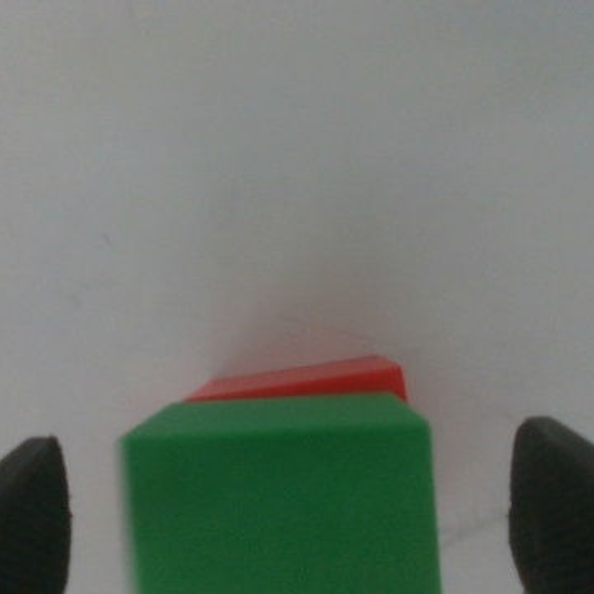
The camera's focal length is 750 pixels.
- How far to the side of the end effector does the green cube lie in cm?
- 0.4 centimeters left
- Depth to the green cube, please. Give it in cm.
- 11.5 centimeters
